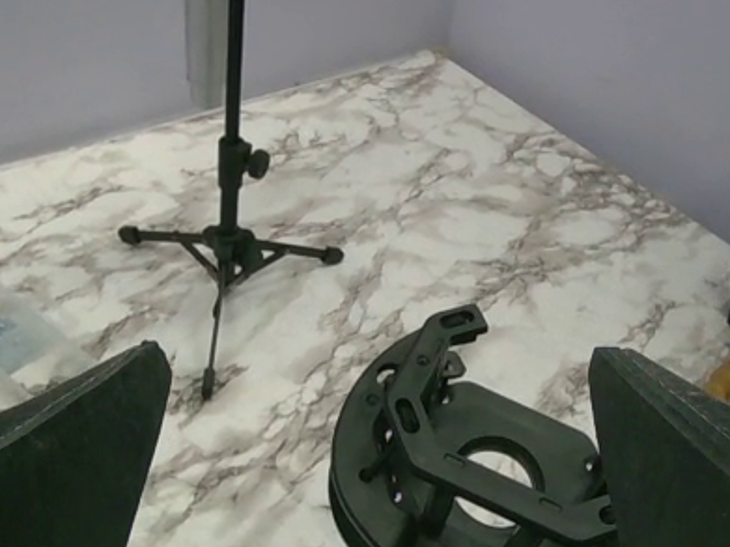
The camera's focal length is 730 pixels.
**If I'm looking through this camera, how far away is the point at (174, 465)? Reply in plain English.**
Measured from the camera, the point at (174, 465) is 51.6 cm away.

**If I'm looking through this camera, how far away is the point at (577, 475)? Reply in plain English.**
Measured from the camera, the point at (577, 475) is 25.1 cm away.

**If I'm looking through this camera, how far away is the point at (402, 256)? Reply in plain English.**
Measured from the camera, the point at (402, 256) is 71.4 cm away.

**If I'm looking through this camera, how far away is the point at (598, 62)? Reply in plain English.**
Measured from the camera, the point at (598, 62) is 90.9 cm away.

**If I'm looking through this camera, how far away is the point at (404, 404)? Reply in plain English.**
Measured from the camera, the point at (404, 404) is 21.3 cm away.

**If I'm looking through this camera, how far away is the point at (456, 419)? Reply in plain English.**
Measured from the camera, the point at (456, 419) is 26.1 cm away.

